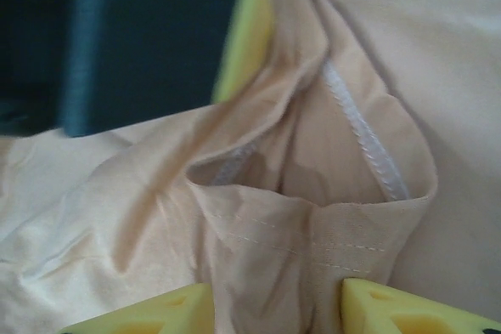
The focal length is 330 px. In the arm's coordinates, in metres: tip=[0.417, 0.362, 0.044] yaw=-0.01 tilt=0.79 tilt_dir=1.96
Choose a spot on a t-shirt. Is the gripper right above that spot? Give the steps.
T-shirt: at (279, 248)
Spot straight below the gripper: (286, 294)
Error right in the picture ≈ -0.002 m
Error up in the picture ≈ 0.013 m
Picture right, in the arm's axes = (cos(yaw), sin(yaw)) = (cos(-0.01), sin(-0.01)) = (1.000, -0.010)
Picture up, in the arm's axes = (-sin(yaw), cos(yaw)) = (0.010, 1.000)
Move = error right · picture right + error up · picture up = -0.002 · (1.000, -0.010) + 0.013 · (0.010, 1.000) = (-0.002, 0.013) m
Goal = tip + move = (0.417, 0.362) + (-0.002, 0.013) = (0.415, 0.375) m
Length of the move = √((-0.002)² + 0.013²) = 0.013 m
Lined up (within 0.02 m)? 0.013 < 0.02, so yes
